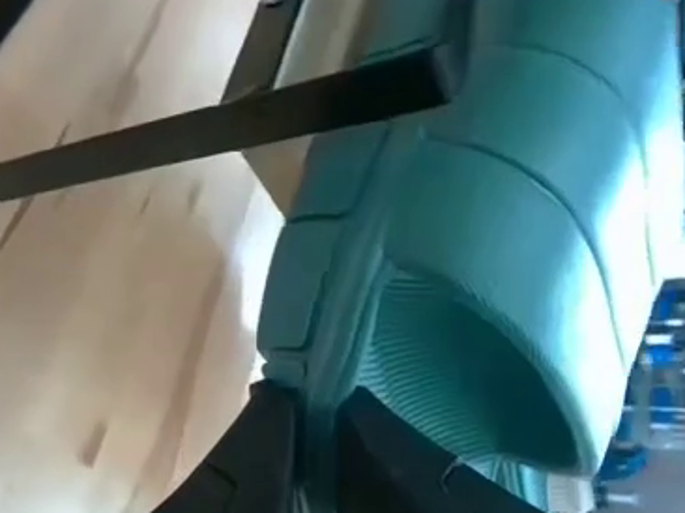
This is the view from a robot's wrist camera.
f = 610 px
**Give the two-axis move, ignoring depth, that centers the gripper on the strap at (x=553, y=195). Roughly is fine.**
Right by 4 centimeters / up by 4 centimeters.

